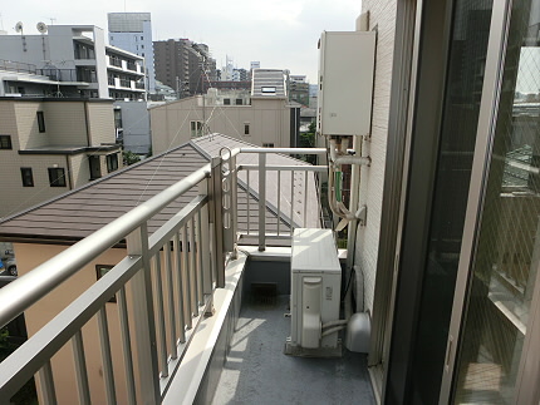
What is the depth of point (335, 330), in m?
2.29
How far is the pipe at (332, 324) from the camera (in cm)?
229.6
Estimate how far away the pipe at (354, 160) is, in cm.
252.5
